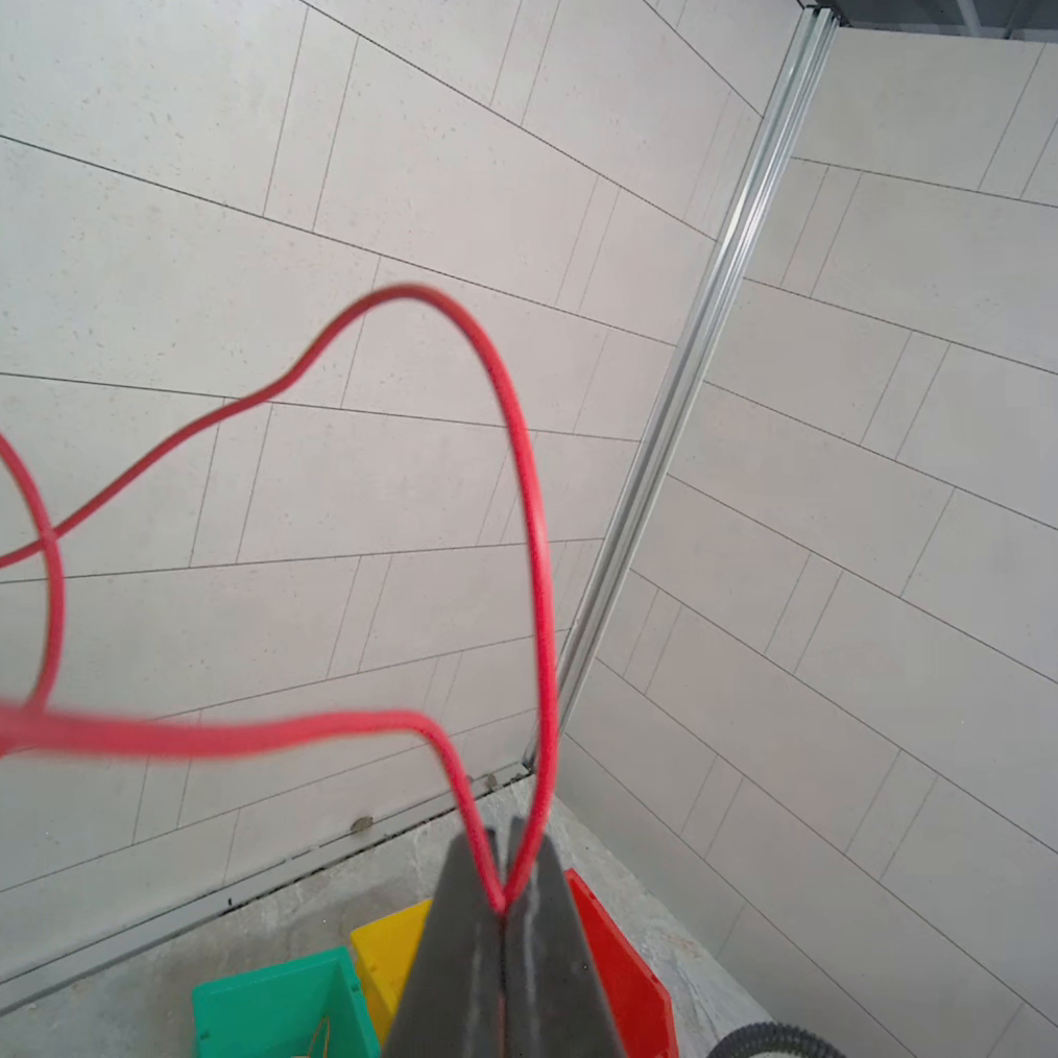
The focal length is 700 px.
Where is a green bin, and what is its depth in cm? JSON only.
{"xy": [263, 1012], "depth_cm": 52.8}
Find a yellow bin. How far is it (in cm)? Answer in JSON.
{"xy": [388, 938], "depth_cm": 58.9}
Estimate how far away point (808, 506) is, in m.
0.770
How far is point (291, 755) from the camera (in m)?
0.671
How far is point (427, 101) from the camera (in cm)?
49.8
